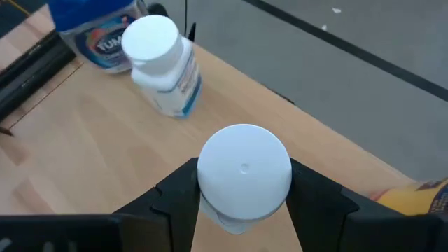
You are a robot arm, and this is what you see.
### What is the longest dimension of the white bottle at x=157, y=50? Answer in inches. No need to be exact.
~3 in

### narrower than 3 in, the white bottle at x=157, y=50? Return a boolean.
true

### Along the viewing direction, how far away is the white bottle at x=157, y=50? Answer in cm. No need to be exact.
~15 cm

